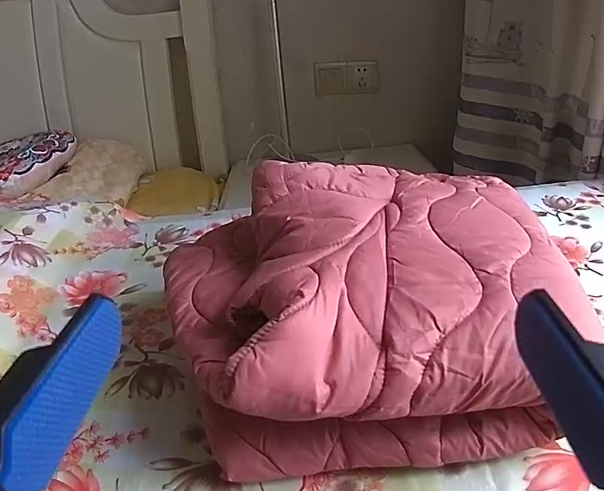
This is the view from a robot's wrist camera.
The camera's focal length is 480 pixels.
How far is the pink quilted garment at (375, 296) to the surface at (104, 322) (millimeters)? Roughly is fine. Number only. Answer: 187
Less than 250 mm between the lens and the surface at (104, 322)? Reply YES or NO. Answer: YES
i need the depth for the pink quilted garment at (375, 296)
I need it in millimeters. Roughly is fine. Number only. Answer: 273
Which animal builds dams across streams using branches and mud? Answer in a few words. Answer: The beaver
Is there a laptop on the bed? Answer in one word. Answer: No
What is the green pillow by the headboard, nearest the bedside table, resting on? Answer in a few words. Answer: It's yellow, and on the bed
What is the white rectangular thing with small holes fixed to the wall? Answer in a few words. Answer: A wall power outlet
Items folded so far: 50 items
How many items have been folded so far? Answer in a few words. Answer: 50 items
